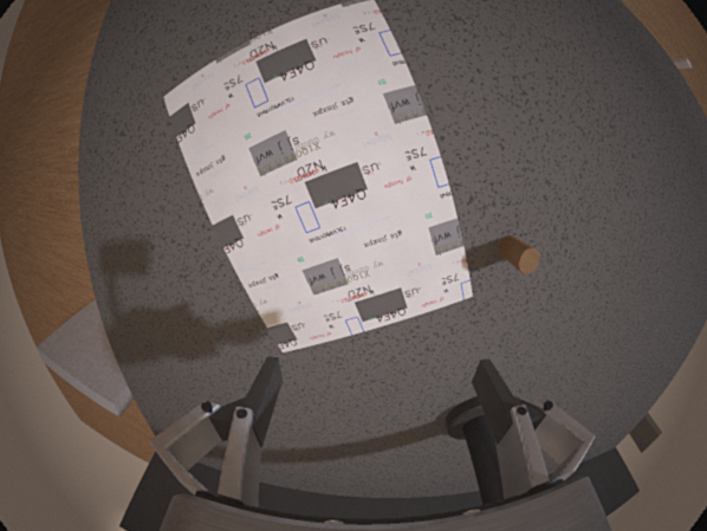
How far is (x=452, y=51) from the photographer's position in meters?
0.162

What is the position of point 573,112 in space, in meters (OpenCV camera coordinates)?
(0.221, -0.153, 0.171)

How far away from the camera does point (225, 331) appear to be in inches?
10.63

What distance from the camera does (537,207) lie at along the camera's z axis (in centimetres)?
21.1

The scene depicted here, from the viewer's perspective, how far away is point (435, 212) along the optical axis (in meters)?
0.217

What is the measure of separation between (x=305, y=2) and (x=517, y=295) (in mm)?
348

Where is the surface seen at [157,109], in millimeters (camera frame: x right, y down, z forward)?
(-188, -152, 178)

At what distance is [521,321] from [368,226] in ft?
0.683

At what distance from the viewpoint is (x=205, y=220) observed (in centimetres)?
22.2

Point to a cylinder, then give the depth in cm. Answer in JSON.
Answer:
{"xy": [519, 254], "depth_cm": 19.2}

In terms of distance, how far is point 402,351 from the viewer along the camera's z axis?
10.81 inches

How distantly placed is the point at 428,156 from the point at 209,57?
0.216 meters

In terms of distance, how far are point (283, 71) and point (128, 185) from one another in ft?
0.656

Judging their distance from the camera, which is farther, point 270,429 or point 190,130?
point 270,429

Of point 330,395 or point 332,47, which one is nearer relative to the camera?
point 332,47

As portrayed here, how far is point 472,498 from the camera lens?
0.457 metres

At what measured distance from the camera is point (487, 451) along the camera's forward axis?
0.243m
